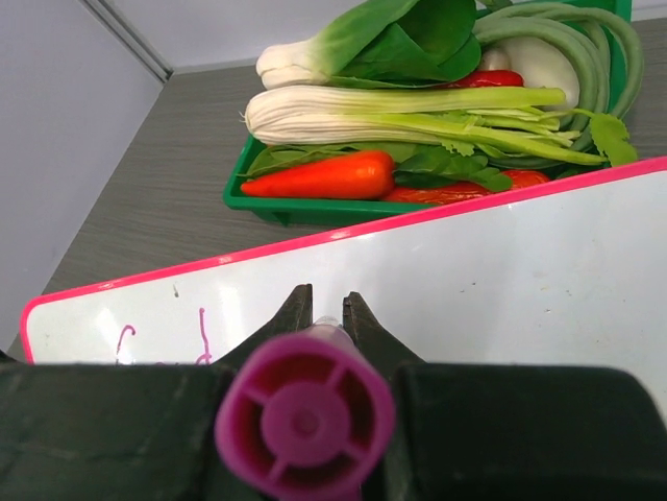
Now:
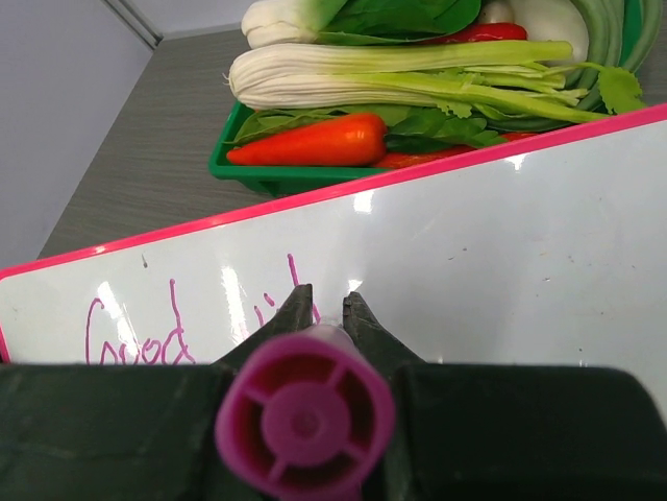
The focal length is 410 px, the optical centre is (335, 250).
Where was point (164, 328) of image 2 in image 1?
[191, 353]
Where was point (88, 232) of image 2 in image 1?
[99, 258]
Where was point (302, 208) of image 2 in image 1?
[328, 244]
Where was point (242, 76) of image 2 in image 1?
[258, 115]
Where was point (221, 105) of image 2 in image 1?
[232, 138]
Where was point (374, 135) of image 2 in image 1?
[384, 171]
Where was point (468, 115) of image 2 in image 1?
[471, 153]
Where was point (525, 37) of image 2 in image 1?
[522, 83]
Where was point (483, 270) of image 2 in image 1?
[494, 302]
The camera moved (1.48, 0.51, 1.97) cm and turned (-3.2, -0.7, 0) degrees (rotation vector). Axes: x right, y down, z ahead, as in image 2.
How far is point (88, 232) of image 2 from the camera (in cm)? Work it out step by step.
Match in image 1: (99, 258)
Lens distortion: small
With the camera's turn undone = (99, 258) rotated by (3.2, 0.7, 0) degrees = (106, 235)
Disparity in x = 106 − 88 = 18 px
Pixels from centre = 106 − 335 = -229 px
Depth = (focal length × move right − pixels from centre × move ahead) ÷ disparity = (410 × 1.48 − (-229) × 1.97) ÷ 18 = (606.8 − (-451.13)) ÷ 18 = 1057.93 ÷ 18 = 58.8 cm
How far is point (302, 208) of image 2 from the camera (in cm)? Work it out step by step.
Match in image 1: (328, 244)
Lens distortion: small
With the camera's turn undone = (328, 244) rotated by (3.2, 0.7, 0) degrees = (333, 221)
Disparity in x = 333 − 302 = 31 px
Pixels from centre = 333 − 335 = -2 px
Depth = (focal length × move right − pixels from centre × move ahead) ÷ disparity = (410 × 1.48 − (-2) × 1.97) ÷ 31 = (606.8 − (-3.94)) ÷ 31 = 610.74 ÷ 31 = 19.7 cm
